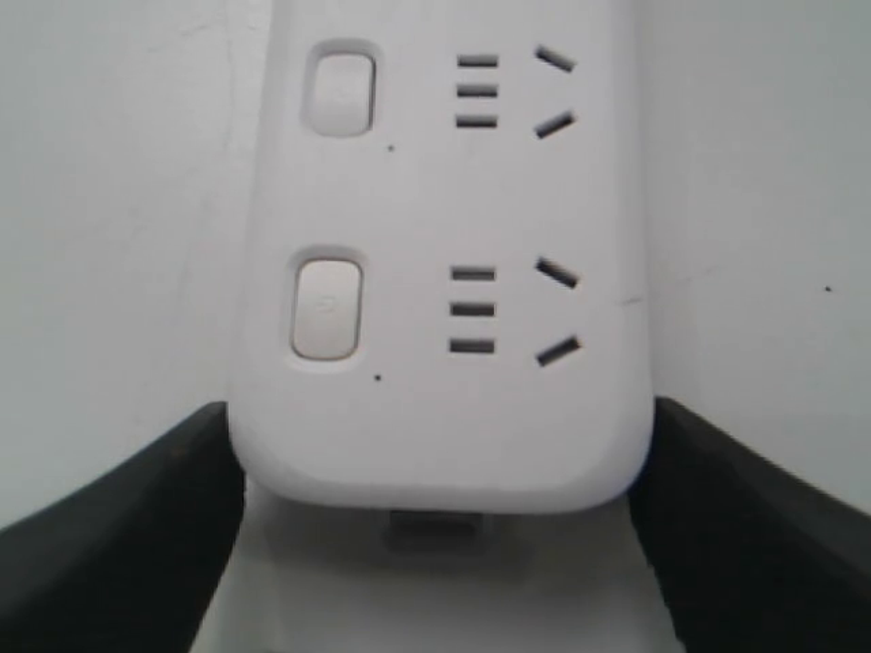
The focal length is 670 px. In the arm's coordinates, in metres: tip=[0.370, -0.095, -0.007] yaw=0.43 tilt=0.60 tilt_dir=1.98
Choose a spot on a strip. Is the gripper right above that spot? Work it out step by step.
Strip: at (437, 204)
Going straight down, the gripper lands at: (442, 474)
Error right in the image ≈ -0.002 m
Error up in the image ≈ 0.042 m
Image right, in the arm's axes = (cos(yaw), sin(yaw)) = (cos(0.43), sin(0.43)) = (0.909, 0.417)
Image up, in the arm's axes = (-sin(yaw), cos(yaw)) = (-0.417, 0.909)
Move = error right × image right + error up × image up = -0.002 × (0.909, 0.417) + 0.042 × (-0.417, 0.909) = (-0.019, 0.037) m
Goal = tip + move = (0.370, -0.095) + (-0.019, 0.037) = (0.351, -0.058) m
Distance to move = √((-0.019)² + 0.037²) = 0.042 m
Lined up (within 0.02 m)? 0.042 ≥ 0.02, so no
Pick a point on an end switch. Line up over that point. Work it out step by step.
End switch: at (327, 305)
Going straight down, the gripper lands at: (442, 474)
Error right in the image ≈ -0.018 m
Error up in the image ≈ 0.025 m
Image right, in the arm's axes = (cos(yaw), sin(yaw)) = (cos(0.43), sin(0.43)) = (0.909, 0.417)
Image up, in the arm's axes = (-sin(yaw), cos(yaw)) = (-0.417, 0.909)
Move = error right × image right + error up × image up = -0.018 × (0.909, 0.417) + 0.025 × (-0.417, 0.909) = (-0.027, 0.015) m
Goal = tip + move = (0.370, -0.095) + (-0.027, 0.015) = (0.343, -0.080) m
Distance to move = √((-0.027)² + 0.015²) = 0.031 m
Lined up to begin with (within 0.02 m)? 0.031 ≥ 0.02, so no
